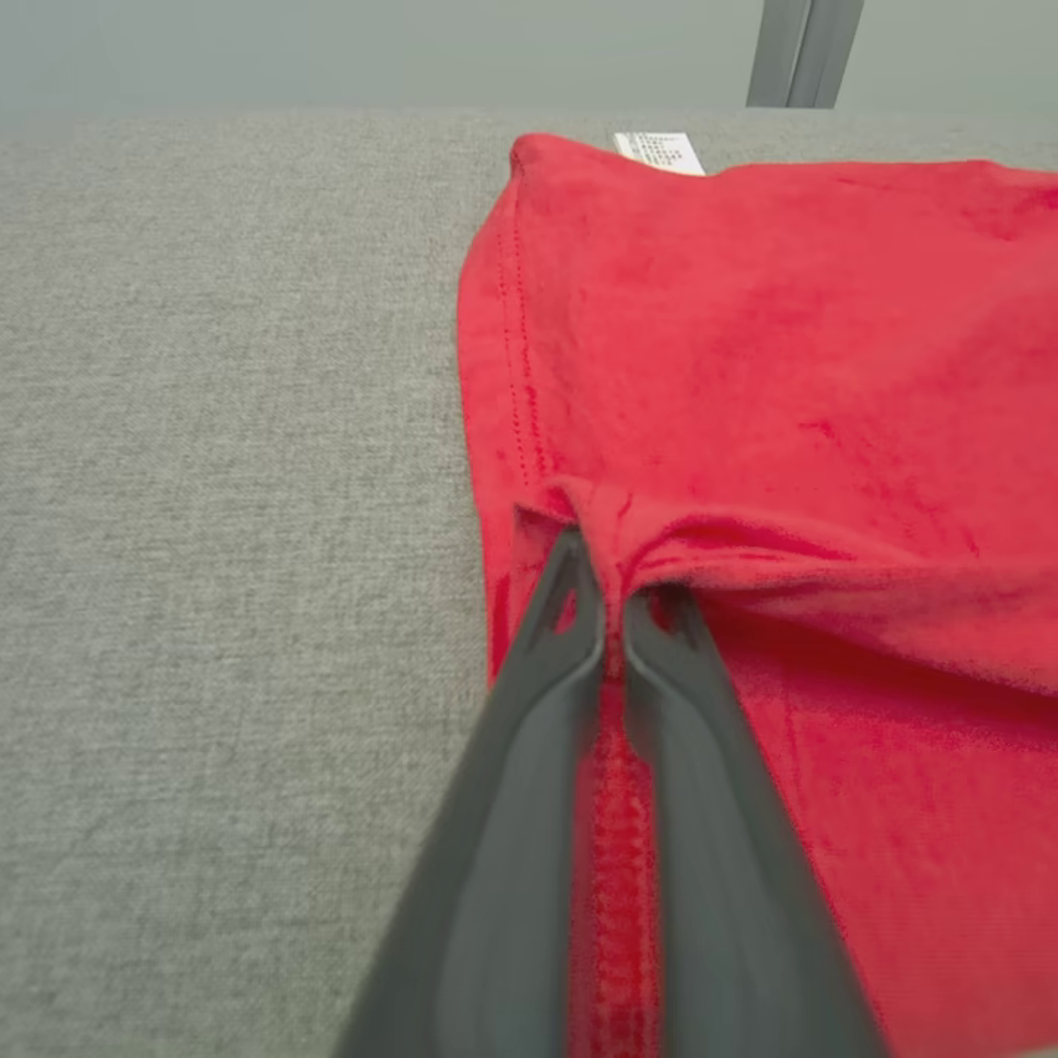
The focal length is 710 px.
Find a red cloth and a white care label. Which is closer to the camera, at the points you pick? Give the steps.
Red cloth: pixel (1057, 438), depth ≈ 16.3 cm
White care label: pixel (659, 149), depth ≈ 23.8 cm
Comparison: 16.3 < 23.8
Answer: red cloth
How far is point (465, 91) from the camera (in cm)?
54.2
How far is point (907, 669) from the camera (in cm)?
12.7
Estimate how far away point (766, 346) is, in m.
0.18
